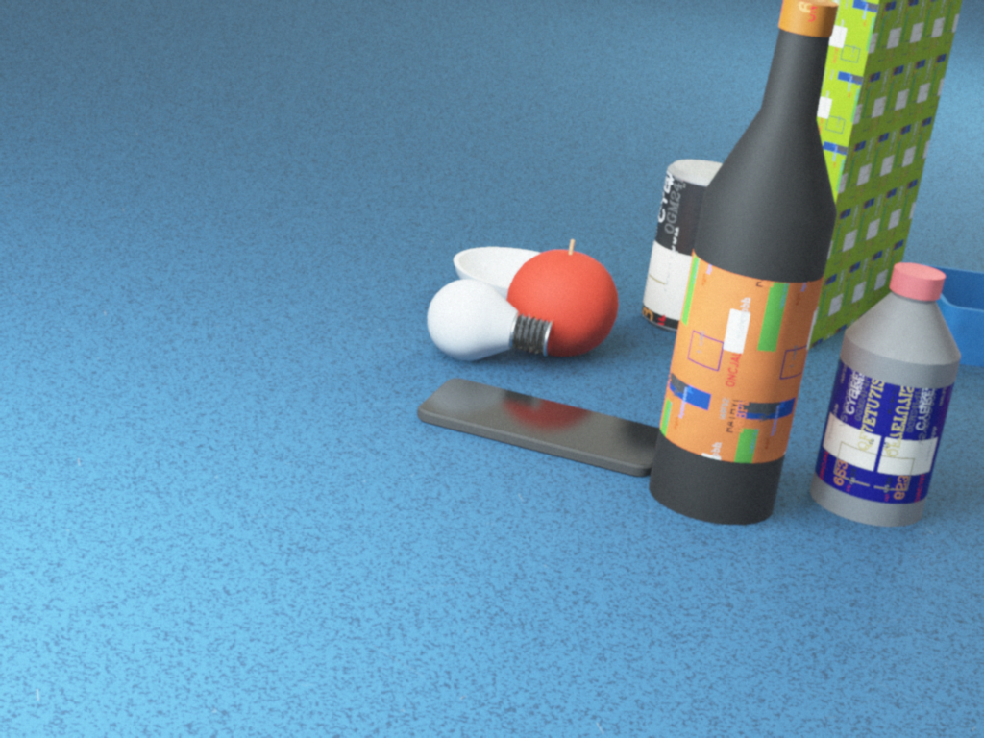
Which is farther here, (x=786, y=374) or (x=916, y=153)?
(x=916, y=153)

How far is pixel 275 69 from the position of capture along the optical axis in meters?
2.11

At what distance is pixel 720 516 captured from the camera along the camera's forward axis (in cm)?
110.8

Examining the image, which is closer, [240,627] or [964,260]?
[240,627]

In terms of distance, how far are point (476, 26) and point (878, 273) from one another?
1.14 m

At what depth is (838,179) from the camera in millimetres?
1389

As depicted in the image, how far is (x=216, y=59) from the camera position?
212.1 cm

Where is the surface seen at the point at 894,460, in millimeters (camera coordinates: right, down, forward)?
(239, 54, 1128)

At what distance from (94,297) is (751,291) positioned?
0.49 m

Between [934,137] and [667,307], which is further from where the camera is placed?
[934,137]

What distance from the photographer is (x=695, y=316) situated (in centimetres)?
108.6

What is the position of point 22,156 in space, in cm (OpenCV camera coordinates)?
(-40.3, -18.3, 163.2)

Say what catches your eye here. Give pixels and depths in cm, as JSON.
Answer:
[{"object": "bulb", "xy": [483, 323], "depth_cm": 128.0}, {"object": "bottle", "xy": [751, 295], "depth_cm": 106.3}]

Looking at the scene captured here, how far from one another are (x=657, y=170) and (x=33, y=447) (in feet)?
3.24

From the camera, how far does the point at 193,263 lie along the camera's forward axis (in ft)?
4.67

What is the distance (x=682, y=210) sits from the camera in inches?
55.23

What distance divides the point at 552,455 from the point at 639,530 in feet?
0.35

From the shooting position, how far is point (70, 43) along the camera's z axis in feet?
6.84
